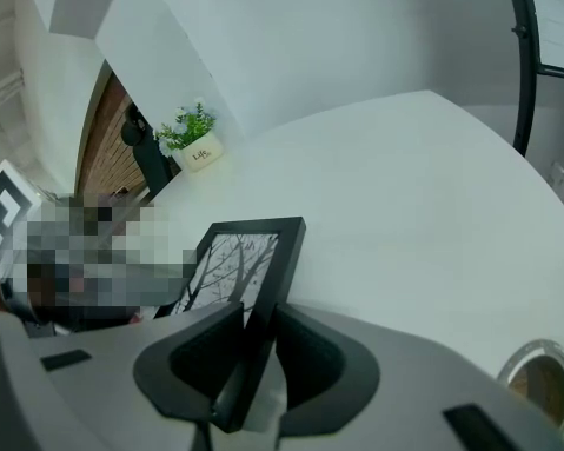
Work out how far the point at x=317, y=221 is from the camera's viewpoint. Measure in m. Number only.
0.161
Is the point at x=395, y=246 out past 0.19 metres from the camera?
No
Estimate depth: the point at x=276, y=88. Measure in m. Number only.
0.474
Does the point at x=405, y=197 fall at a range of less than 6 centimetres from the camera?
No
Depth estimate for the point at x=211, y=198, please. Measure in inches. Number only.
11.7
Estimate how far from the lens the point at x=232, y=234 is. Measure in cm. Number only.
16.9
